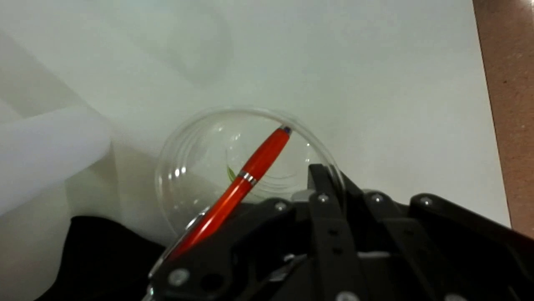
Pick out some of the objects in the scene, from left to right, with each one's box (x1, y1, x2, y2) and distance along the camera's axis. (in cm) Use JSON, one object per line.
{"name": "white paper roll", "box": [0, 107, 111, 214], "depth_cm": 20.5}
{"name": "black cloth", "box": [35, 216, 164, 301], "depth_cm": 28.5}
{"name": "red pen", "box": [169, 125, 292, 259], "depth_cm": 16.9}

